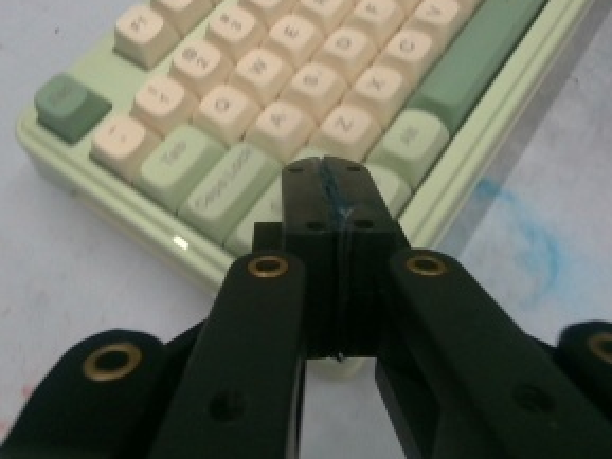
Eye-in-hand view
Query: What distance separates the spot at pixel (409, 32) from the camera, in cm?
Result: It's roughly 15.5 cm from the lens.
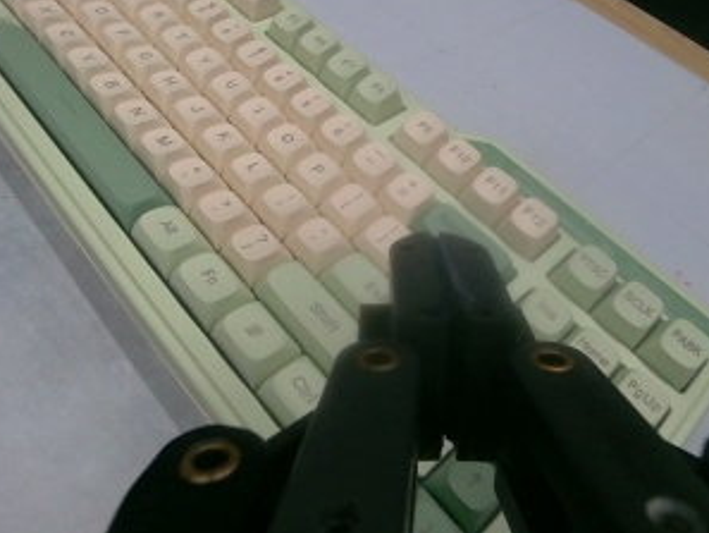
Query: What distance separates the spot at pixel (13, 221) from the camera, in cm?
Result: It's roughly 19.8 cm from the lens.
